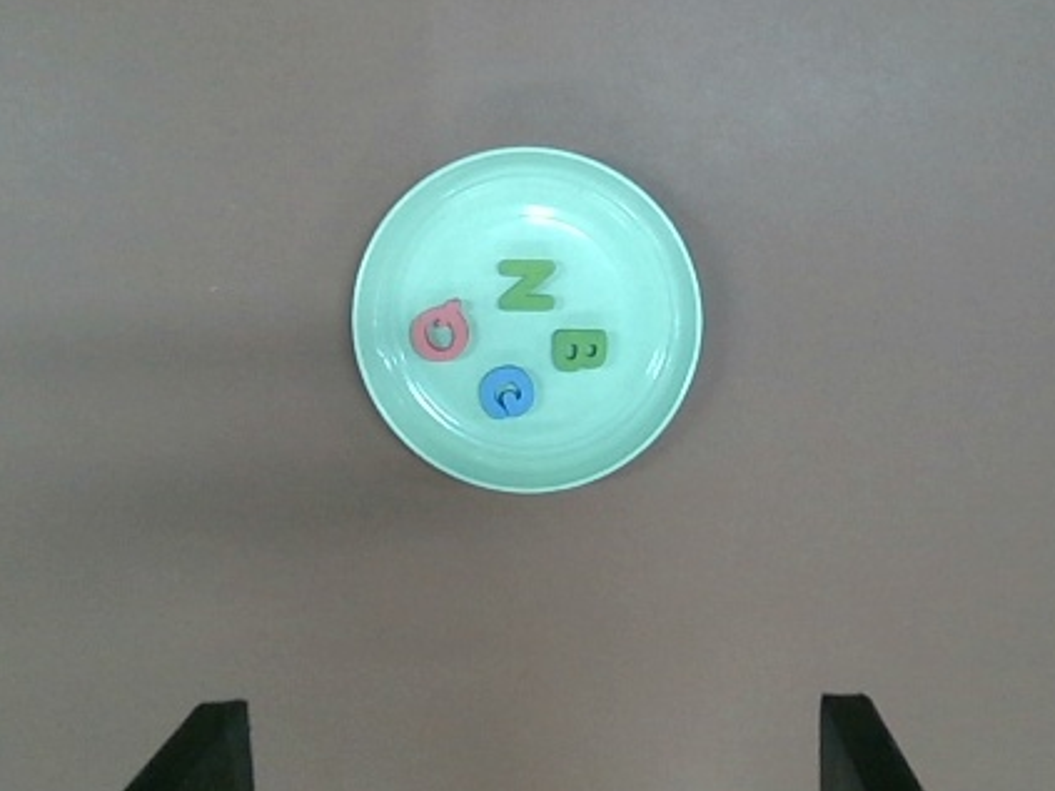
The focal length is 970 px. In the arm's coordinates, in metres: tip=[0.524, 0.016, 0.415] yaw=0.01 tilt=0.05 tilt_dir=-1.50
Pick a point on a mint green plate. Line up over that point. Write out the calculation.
Mint green plate: pixel (529, 320)
Where the gripper would land: (571, 349)
Offset right in the image ≈ -0.024 m
Offset up in the image ≈ 0.017 m
Image right, in the arm's axes = (cos(yaw), sin(yaw)) = (cos(0.01), sin(0.01)) = (1.000, 0.010)
Image up, in the arm's axes = (-sin(yaw), cos(yaw)) = (-0.010, 1.000)
Move = offset right · image right + offset up · image up = -0.024 · (1.000, 0.010) + 0.017 · (-0.010, 1.000) = (-0.024, 0.017) m
Goal = tip + move = (0.524, 0.016) + (-0.024, 0.017) = (0.500, 0.033) m
Length of the move = √((-0.024)² + 0.017²) = 0.029 m
Already lined up (within 0.02 m)? 0.029 ≥ 0.02, so no
